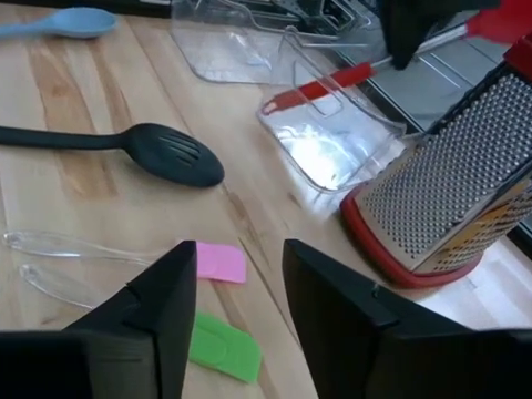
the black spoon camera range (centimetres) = 32.7
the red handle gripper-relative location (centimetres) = 7.1 to the right, then 0.8 up, then 36.6 forward
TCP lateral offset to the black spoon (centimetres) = 5.5 to the left
